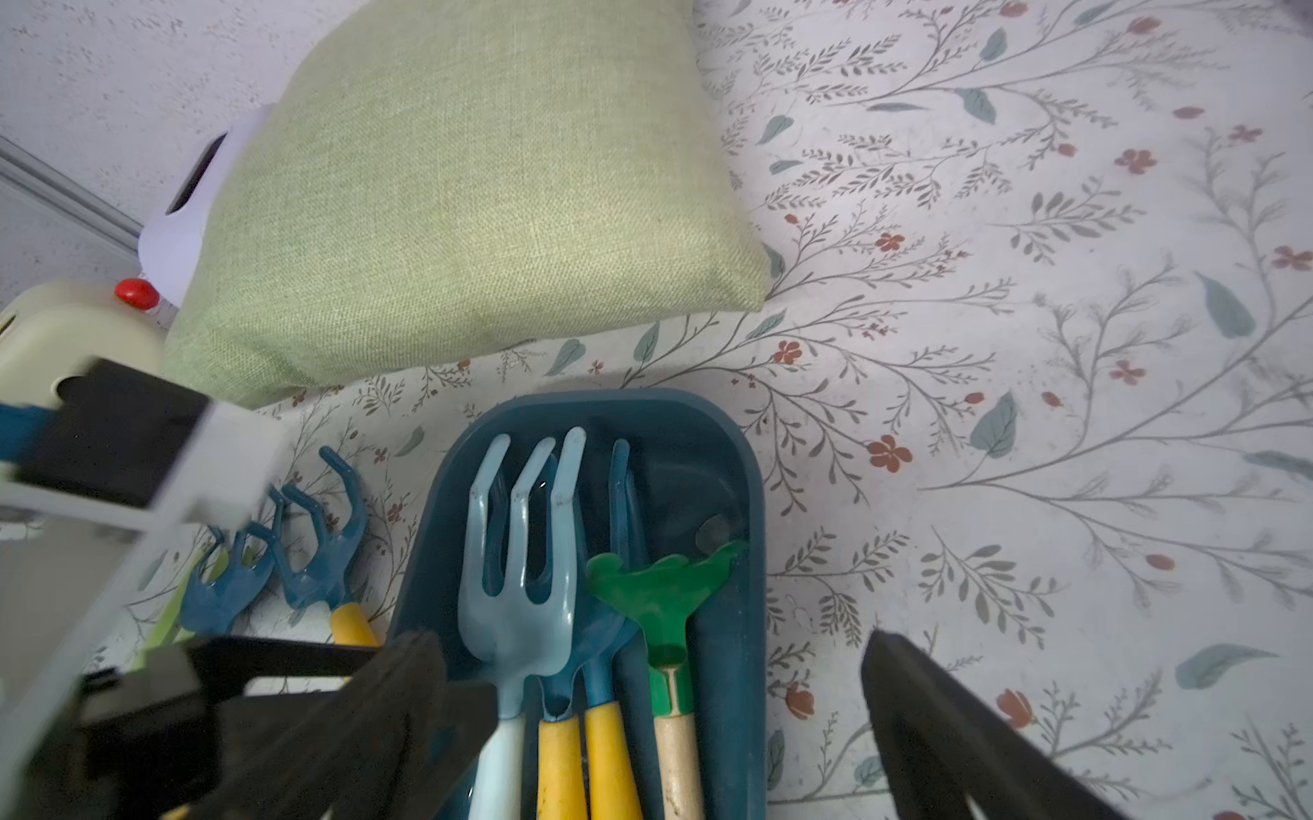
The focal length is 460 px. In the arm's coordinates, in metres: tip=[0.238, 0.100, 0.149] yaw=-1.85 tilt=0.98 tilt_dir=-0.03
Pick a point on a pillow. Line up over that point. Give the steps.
Pillow: at (463, 198)
Going straight down, the gripper lands at: (756, 660)
Offset right in the picture ~ -0.115 m
Offset up in the picture ~ 0.197 m
Picture right, in the arm's axes = (cos(yaw), sin(yaw)) = (cos(-1.85), sin(-1.85)) = (-0.276, -0.961)
Picture up, in the arm's axes = (-sin(yaw), cos(yaw)) = (0.961, -0.276)
Move = offset right * picture right + offset up * picture up = -0.115 * (-0.276, -0.961) + 0.197 * (0.961, -0.276) = (0.221, 0.056) m
New position = tip + move = (0.238, 0.100) + (0.221, 0.056) = (0.459, 0.156) m
Length of the move = sqrt(0.221**2 + 0.056**2) = 0.228 m
Lined up before moving (within 0.02 m)? 0.228 >= 0.02, so no
